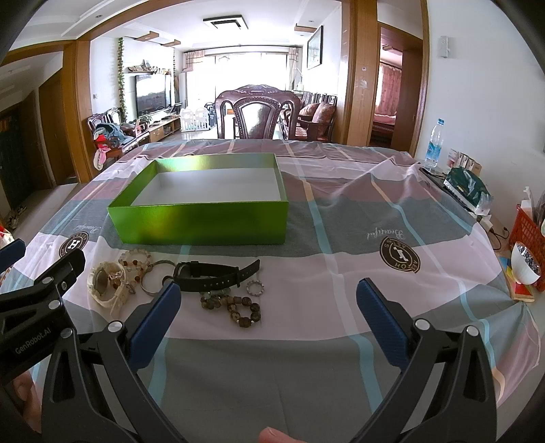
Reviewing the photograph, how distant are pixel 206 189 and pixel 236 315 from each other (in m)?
0.297

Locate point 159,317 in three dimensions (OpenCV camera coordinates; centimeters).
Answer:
(-4.9, 4.3, 7.8)

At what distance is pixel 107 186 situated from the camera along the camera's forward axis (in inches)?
18.63

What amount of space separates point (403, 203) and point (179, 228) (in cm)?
47.0

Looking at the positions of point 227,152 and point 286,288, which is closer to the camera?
point 286,288

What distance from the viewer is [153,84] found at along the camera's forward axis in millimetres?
3436

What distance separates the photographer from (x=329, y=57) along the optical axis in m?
2.423

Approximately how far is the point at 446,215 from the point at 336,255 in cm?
37.0

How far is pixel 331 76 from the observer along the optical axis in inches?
97.08

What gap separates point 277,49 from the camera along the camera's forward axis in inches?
169.04

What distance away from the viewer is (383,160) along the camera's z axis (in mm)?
690

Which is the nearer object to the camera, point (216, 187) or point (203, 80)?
point (216, 187)

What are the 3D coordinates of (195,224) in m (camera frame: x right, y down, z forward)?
(-0.102, 0.004, 0.279)

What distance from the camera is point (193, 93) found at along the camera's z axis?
15.714 ft

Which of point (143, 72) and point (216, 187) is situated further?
point (143, 72)

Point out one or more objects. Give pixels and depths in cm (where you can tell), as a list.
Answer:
- black watch (214,274): 24.1 cm
- metal bangle (153,283)
- green bag (467,185)
- carved wooden chair (253,113): 100.2 cm
- green open box (204,223): 27.9 cm
- cream watch (105,283): 21.3 cm

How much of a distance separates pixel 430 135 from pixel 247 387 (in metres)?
1.267

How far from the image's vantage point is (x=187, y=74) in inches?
175.33
